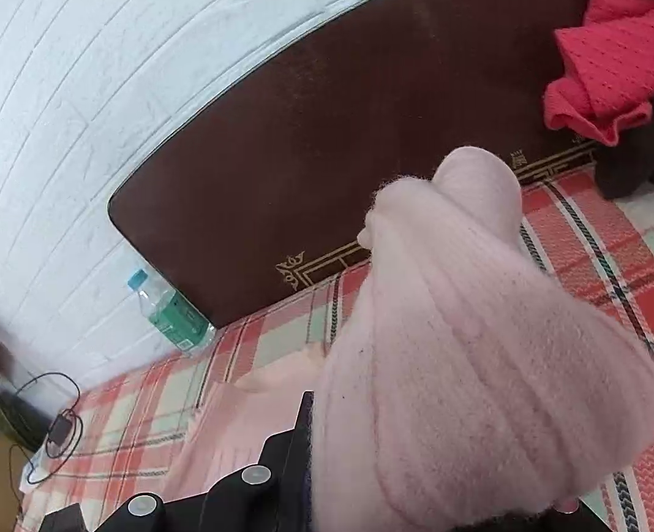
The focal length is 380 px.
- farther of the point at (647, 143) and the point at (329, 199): The point at (329, 199)
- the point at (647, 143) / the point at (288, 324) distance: 413 mm
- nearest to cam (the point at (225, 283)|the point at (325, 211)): The point at (325, 211)
